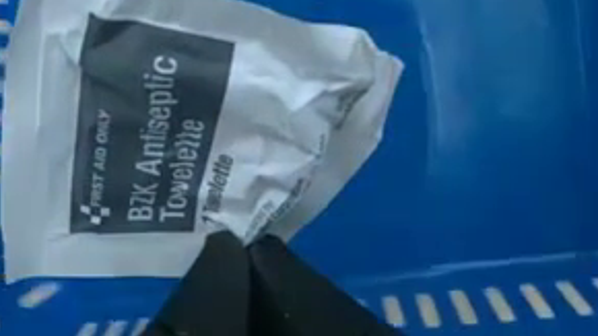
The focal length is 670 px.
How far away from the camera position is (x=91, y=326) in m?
0.147

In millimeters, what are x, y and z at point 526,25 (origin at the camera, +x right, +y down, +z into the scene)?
(47, -30, 153)

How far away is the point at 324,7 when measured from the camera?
0.500 feet

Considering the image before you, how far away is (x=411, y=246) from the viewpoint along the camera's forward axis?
160 mm

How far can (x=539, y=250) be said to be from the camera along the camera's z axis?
15.9 centimetres

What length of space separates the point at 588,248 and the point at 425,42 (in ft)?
0.187

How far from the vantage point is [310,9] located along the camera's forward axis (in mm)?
152

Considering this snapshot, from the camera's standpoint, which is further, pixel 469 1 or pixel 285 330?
pixel 469 1

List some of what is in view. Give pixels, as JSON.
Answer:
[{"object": "white antiseptic towelette packet", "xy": [163, 128]}]

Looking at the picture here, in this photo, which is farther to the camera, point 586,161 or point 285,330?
point 586,161

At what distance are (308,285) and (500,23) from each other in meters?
0.089

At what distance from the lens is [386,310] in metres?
0.155

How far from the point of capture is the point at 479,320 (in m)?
0.147

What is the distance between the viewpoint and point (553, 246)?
0.159 meters

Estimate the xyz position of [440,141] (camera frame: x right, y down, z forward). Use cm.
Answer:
(3.0, -0.6, 15.6)

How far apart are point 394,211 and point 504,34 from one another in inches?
1.75
